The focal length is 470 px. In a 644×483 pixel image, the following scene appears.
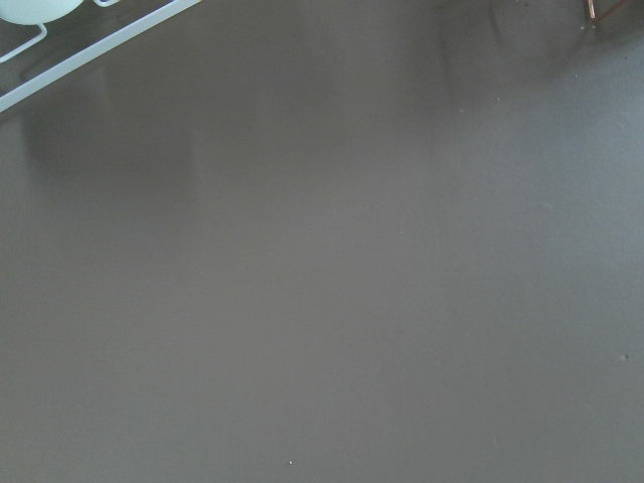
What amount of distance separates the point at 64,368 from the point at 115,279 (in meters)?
0.07

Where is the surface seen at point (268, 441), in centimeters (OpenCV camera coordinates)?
(-4.1, 14.7, 34.9)

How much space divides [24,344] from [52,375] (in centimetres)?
3.1

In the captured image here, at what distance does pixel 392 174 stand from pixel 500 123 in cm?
9.6

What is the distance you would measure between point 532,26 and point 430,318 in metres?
0.25

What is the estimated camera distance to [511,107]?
1.223 ft

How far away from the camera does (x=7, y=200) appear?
344mm

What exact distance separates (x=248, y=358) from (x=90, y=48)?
259 mm

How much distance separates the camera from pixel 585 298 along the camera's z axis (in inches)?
14.44

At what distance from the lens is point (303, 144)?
0.36m

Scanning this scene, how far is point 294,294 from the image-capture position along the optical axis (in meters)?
0.35

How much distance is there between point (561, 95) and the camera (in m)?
0.38

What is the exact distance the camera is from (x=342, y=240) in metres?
0.36

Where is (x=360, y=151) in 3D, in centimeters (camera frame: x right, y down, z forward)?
(3.0, -7.2, 36.3)

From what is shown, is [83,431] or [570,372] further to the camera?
[570,372]

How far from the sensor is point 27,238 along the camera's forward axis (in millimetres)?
343

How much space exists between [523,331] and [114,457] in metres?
0.32

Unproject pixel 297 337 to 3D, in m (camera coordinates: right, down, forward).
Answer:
(-0.019, 0.071, 0.354)

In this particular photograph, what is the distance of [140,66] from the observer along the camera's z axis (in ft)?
1.16

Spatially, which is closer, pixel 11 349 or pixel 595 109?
pixel 11 349

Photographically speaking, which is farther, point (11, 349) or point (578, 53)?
point (578, 53)
